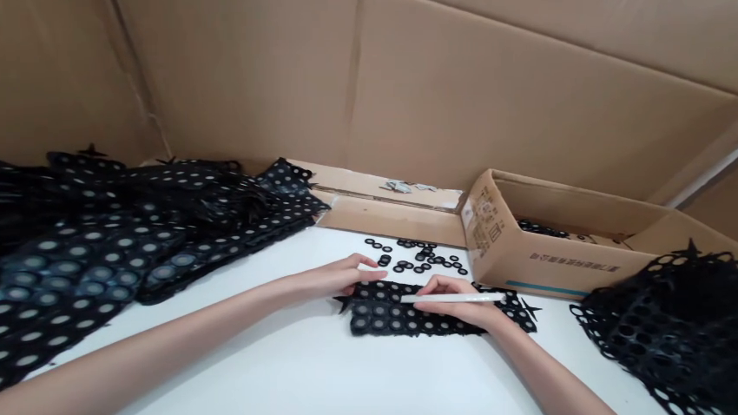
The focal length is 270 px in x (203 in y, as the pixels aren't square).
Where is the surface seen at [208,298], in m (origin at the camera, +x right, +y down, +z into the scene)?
(-0.184, 0.143, 0.341)

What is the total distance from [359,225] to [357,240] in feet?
0.173

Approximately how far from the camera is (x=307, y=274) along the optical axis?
0.302 meters

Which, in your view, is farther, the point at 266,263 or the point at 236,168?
the point at 236,168

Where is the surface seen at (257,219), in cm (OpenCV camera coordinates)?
(-16.8, 2.8, 46.5)

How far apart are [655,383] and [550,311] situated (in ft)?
0.542

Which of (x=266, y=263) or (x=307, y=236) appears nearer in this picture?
(x=266, y=263)

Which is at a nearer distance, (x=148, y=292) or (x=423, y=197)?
(x=148, y=292)

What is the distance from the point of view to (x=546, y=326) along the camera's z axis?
1.115ft

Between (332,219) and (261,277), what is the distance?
8.79 inches

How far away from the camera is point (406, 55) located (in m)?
0.488

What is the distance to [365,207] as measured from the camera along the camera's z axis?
0.638 meters

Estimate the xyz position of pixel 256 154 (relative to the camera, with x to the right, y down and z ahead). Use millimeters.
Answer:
(-227, -141, 665)

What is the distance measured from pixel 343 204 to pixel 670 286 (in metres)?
0.616

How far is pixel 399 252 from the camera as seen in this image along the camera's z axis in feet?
1.610

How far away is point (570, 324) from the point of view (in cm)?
34.5

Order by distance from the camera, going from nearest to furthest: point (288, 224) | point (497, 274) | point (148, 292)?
point (148, 292)
point (497, 274)
point (288, 224)

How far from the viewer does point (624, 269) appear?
324 mm

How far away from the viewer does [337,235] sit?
1.703ft

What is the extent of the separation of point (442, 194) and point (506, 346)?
1.894 ft

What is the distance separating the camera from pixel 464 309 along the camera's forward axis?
0.307 metres

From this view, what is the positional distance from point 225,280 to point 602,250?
509 mm

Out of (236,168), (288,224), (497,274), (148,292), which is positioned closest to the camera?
(148,292)
